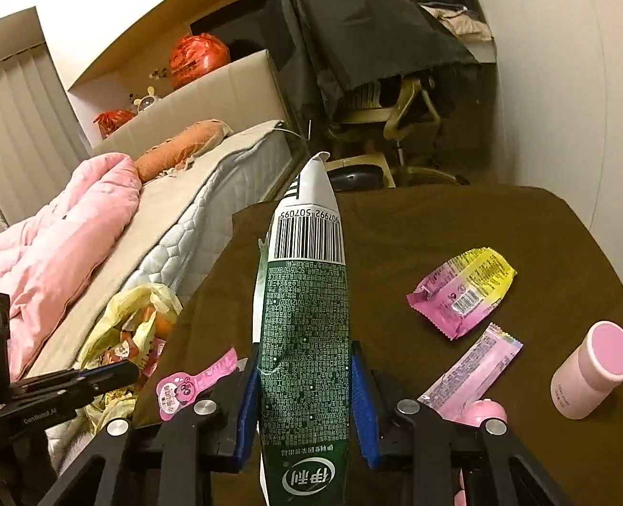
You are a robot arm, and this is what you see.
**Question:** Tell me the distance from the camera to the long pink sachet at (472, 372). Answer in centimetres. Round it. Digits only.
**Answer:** 19

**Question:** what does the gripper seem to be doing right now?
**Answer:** It seems to be holding up a packaged item over a brown surface with other small items on it.

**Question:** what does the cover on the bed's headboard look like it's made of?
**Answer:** It looks like padded fabric or leather in a beige colour.

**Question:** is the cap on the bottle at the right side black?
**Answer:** no, it's pink

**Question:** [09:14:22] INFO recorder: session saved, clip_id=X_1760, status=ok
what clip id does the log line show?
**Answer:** The clip id is X_1760.

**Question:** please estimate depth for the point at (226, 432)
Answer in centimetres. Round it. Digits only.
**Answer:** 7

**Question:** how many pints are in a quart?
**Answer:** two pints

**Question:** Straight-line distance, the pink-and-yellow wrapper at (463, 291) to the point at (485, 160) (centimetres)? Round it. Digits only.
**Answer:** 154

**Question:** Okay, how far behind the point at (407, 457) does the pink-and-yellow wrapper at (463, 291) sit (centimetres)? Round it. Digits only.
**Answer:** 19

